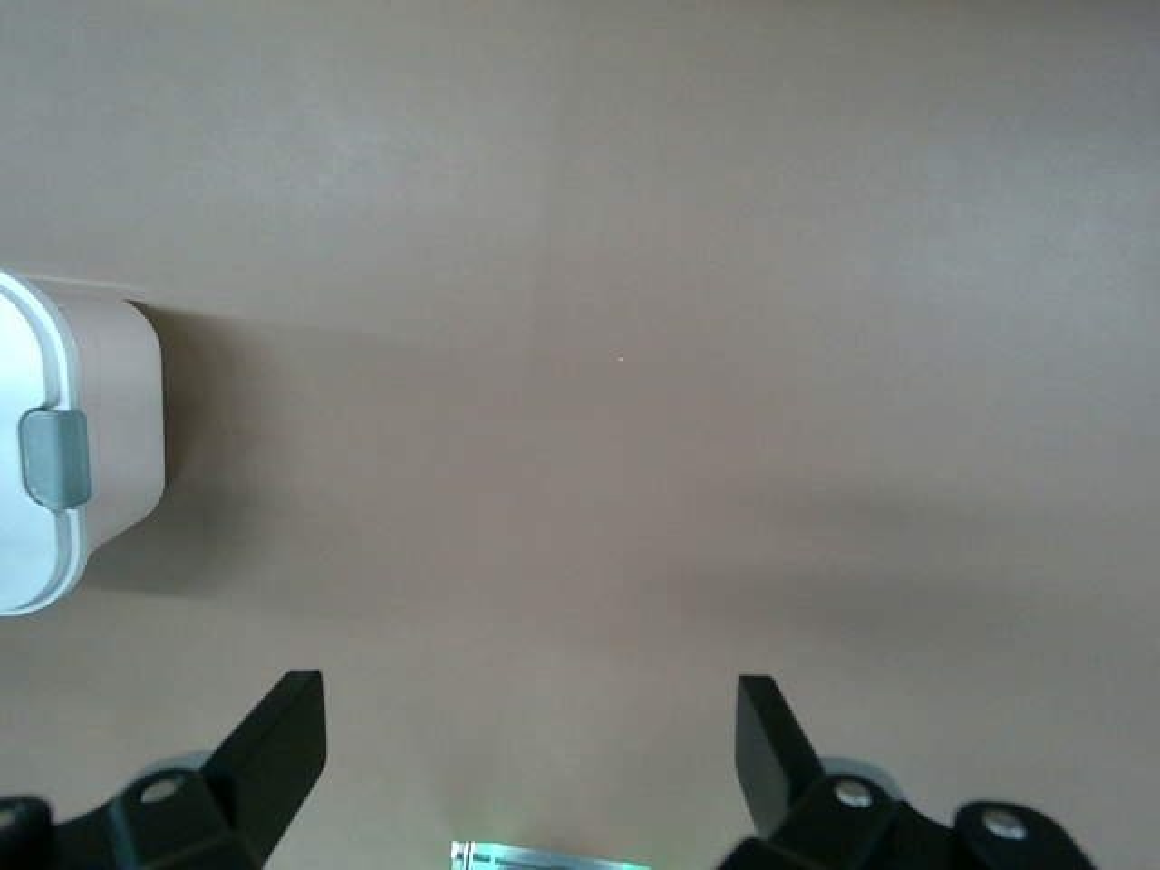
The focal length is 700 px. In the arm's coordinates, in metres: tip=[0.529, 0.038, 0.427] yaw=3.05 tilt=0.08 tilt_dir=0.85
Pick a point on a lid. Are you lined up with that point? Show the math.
Lid: at (46, 484)
Going straight down, the gripper lands at: (590, 417)
Error right in the picture ≈ -0.331 m
Error up in the picture ≈ -0.014 m
Picture right, in the arm's axes = (cos(yaw), sin(yaw)) = (cos(3.05), sin(3.05)) = (-0.996, 0.091)
Picture up, in the arm's axes = (-sin(yaw), cos(yaw)) = (-0.091, -0.996)
Move = error right × picture right + error up × picture up = -0.331 × (-0.996, 0.091) + (-0.014) × (-0.091, -0.996) = (0.331, -0.016) m
Goal = tip + move = (0.529, 0.038) + (0.331, -0.016) = (0.860, 0.022) m
Distance to move = √(0.331² + (-0.016)²) = 0.331 m
Lined up (within 0.02 m)? 0.331 ≥ 0.02, so no
